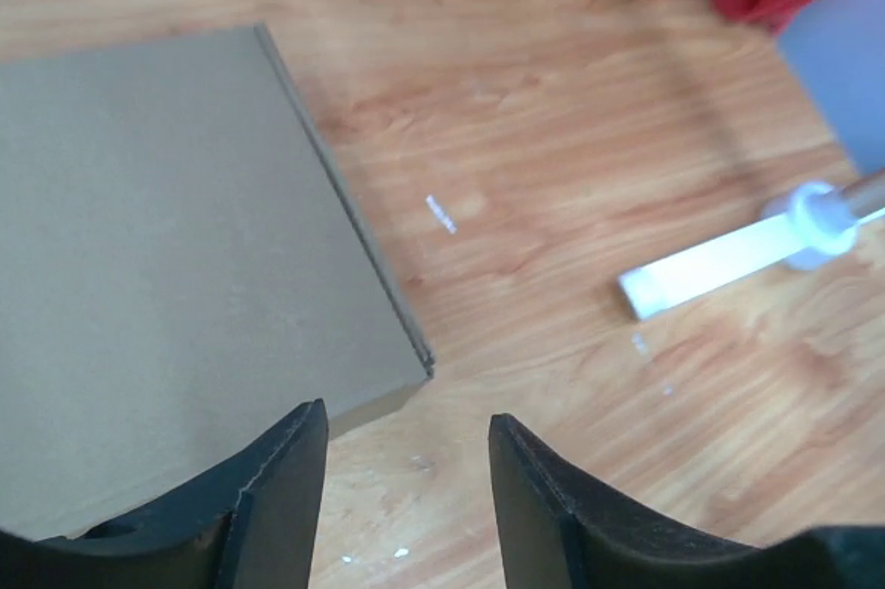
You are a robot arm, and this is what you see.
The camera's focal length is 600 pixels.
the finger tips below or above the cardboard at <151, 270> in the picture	below
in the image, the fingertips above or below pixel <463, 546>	above
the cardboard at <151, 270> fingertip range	0.130 metres
